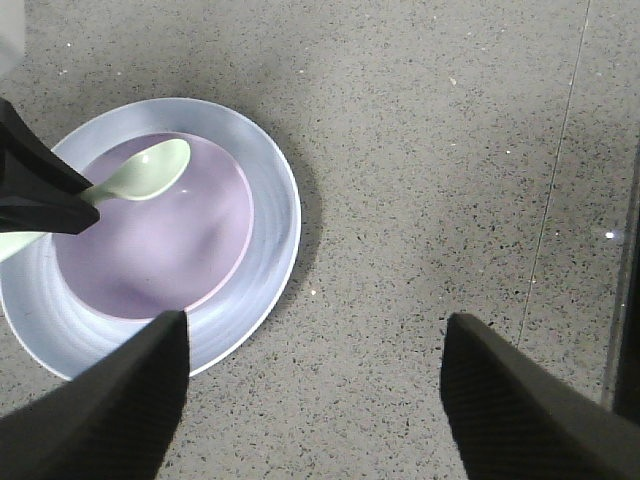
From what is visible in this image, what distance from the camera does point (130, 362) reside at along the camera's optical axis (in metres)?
0.09

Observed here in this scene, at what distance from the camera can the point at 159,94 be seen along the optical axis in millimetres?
448

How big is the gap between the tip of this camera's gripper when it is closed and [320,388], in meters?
0.23

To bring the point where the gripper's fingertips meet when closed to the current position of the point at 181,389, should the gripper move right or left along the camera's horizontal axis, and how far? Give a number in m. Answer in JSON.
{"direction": "left", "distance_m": 0.032}

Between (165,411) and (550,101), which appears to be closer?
(165,411)

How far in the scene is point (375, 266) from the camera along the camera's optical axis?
0.36 meters

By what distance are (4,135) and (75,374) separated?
16.2cm

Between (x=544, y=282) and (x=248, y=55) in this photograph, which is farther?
(x=248, y=55)

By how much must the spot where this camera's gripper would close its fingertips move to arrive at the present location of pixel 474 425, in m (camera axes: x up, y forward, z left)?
(-0.011, -0.019, -0.031)

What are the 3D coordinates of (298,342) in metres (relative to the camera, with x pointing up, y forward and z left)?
(-0.083, 0.347, 0.016)

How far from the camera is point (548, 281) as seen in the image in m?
0.35

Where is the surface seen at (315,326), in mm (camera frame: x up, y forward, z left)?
(-73, 349, 4)

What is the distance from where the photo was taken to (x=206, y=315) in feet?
1.15

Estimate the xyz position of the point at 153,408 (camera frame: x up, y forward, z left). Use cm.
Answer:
(-3.6, 9.6, 3.2)

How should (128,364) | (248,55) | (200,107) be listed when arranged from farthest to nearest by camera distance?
1. (248,55)
2. (200,107)
3. (128,364)

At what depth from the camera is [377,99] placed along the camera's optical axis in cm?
42.2

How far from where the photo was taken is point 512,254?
0.36 metres

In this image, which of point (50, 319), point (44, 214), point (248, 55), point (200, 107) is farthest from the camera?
point (248, 55)

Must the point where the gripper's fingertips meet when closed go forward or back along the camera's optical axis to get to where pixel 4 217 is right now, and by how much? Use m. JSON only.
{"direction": "forward", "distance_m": 0.109}

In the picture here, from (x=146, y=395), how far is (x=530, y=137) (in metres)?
0.37

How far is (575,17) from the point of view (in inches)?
17.19

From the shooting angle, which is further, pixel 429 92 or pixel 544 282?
pixel 429 92

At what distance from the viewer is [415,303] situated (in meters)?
0.35

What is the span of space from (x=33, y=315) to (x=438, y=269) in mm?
289

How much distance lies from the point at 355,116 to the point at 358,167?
5.0 centimetres

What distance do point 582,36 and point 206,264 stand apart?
0.37 meters

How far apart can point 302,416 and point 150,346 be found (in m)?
0.26
